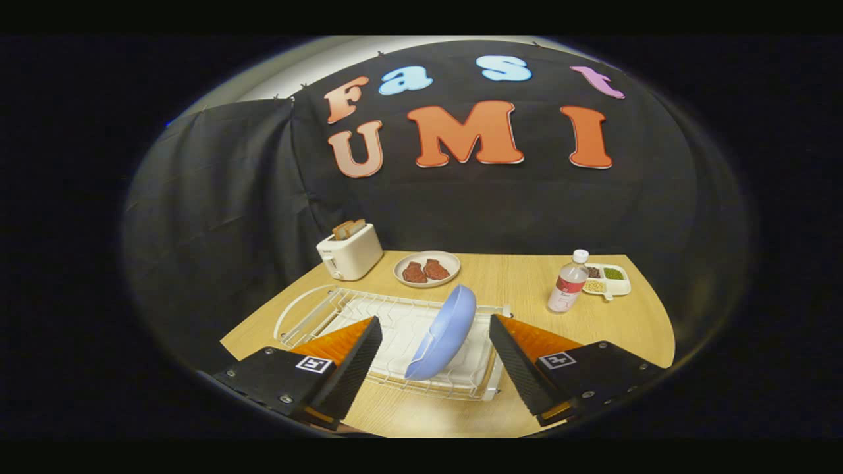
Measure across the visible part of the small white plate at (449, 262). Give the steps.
Physical size ≈ 19.7 cm
Opposite edges: (394, 272), (460, 266)
Size in pixels = √((460 − 394)² + (272 − 266)²) = 66 px
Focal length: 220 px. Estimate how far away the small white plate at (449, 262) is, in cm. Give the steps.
Depth = focal length × physical size / size in pixels = 220 × 19.7 / 66 = 65.7 cm
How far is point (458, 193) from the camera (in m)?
0.65
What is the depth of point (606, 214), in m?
0.49
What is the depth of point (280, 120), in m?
0.70
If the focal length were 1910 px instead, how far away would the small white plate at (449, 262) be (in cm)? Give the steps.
Depth = focal length × physical size / size in pixels = 1910 × 19.7 / 66 = 570.1 cm
